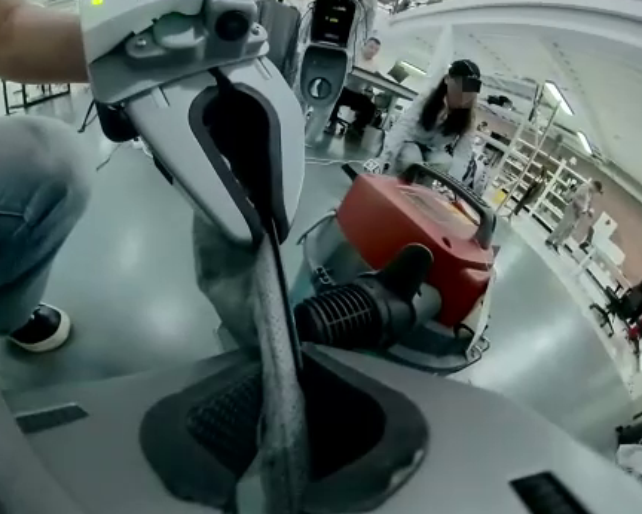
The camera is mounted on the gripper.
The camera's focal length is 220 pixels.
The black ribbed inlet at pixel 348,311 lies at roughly 167 mm from the camera.
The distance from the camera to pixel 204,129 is 90 mm.
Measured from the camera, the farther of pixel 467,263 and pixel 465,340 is pixel 465,340.
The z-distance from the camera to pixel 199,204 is 94 mm.
